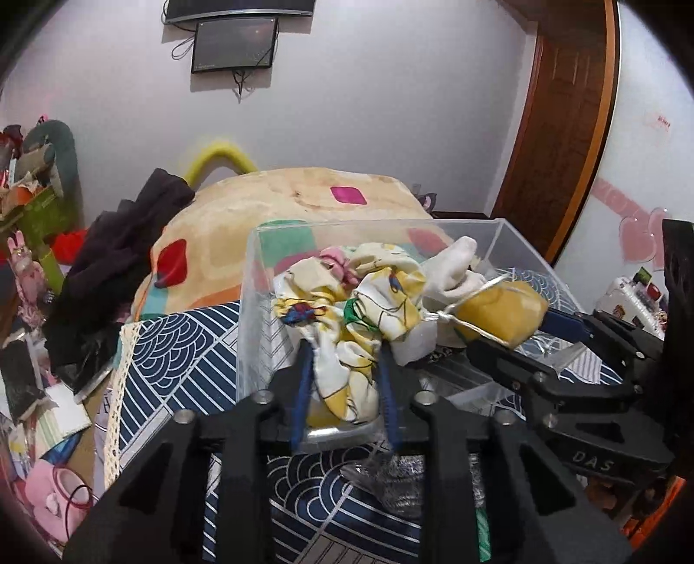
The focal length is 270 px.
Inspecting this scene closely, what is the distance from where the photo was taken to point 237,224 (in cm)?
45.9

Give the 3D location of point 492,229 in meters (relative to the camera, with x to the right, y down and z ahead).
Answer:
(0.154, -0.054, 0.250)

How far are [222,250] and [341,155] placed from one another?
1.202 meters

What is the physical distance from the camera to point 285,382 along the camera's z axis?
8.8cm

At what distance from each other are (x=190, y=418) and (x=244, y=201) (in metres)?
0.524

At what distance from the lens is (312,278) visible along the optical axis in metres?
0.132

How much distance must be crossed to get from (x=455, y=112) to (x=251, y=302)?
1.881 meters

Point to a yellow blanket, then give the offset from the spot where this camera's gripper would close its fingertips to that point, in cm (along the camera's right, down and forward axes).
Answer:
(282, 204), offset (-13.8, -19.6, 41.0)

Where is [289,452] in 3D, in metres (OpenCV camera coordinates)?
(-0.017, 0.050, 0.065)

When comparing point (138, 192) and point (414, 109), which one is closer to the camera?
point (138, 192)

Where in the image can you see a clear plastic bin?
[251, 303]

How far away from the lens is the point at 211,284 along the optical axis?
413mm

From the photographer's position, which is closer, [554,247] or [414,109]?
[554,247]

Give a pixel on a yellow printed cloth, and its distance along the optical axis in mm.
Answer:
[347, 312], 116 mm

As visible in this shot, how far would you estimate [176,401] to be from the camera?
155mm

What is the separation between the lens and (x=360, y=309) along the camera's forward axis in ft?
0.378

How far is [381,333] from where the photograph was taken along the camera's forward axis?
0.372 ft

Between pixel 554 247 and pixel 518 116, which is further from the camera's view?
pixel 518 116

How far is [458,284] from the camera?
0.142 m

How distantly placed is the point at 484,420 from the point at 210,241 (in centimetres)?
48.3
